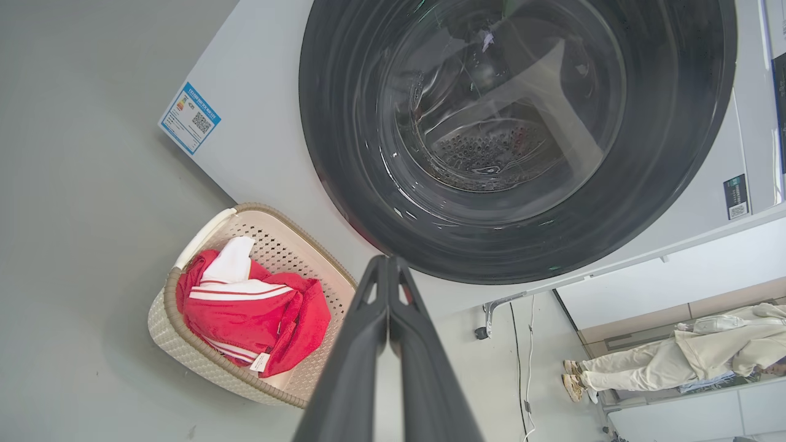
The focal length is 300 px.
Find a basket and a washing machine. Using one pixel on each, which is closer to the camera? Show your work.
Basket: at (287, 250), depth: about 46.0 cm
Washing machine: at (519, 142), depth: about 38.7 cm
Comparison: 38.7 < 46.0
Closer to the camera: washing machine
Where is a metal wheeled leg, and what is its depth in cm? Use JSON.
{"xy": [481, 332], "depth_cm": 113.6}
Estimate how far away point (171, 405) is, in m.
0.347
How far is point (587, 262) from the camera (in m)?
0.382
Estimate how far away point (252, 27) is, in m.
0.343
